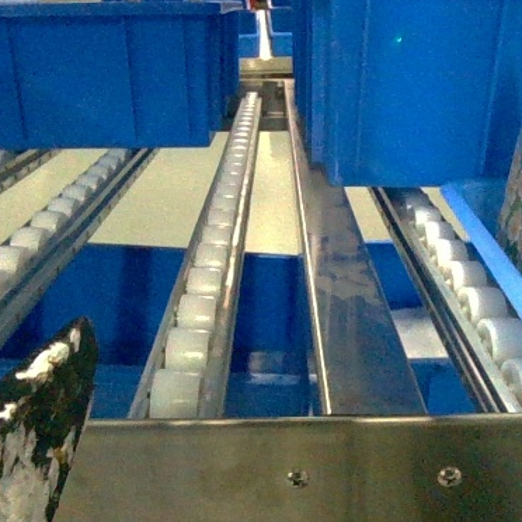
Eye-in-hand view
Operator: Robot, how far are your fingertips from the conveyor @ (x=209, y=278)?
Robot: 275 millimeters
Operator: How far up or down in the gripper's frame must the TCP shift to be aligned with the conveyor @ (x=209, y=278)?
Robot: 156 millimeters down
